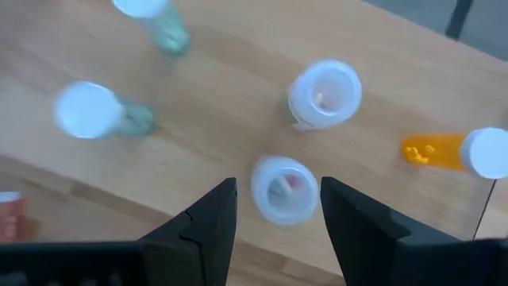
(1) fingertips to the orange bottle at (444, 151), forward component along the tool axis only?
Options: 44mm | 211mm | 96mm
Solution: 44mm
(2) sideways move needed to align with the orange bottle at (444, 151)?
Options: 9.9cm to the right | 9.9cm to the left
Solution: 9.9cm to the right
